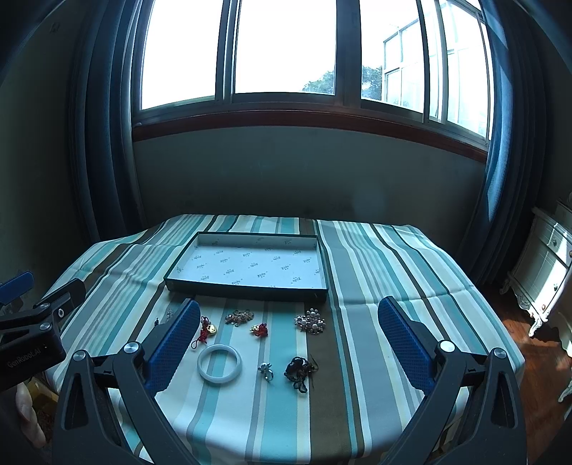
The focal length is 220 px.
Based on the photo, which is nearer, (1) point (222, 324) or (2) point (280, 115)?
(1) point (222, 324)

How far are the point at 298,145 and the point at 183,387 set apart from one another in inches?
35.28

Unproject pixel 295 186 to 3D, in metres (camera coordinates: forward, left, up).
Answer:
(0.951, -0.025, 0.235)

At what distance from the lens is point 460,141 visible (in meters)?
0.820

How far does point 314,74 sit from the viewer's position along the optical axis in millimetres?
829

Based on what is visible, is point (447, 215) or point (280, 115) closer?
point (280, 115)

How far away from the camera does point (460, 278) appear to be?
17.78 inches

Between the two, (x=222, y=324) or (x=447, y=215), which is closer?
(x=222, y=324)

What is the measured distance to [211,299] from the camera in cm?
39.7

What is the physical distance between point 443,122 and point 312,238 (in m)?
1.047

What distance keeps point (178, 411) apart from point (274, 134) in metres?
0.933

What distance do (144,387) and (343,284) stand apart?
439 mm

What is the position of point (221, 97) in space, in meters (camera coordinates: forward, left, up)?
(0.813, 0.314, 0.652)

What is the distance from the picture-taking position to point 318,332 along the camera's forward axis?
33.9 centimetres

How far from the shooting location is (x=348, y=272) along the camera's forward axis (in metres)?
0.487

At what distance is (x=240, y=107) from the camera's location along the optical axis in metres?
0.829

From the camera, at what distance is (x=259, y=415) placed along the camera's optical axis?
0.212 metres

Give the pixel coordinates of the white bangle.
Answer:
(219, 363)
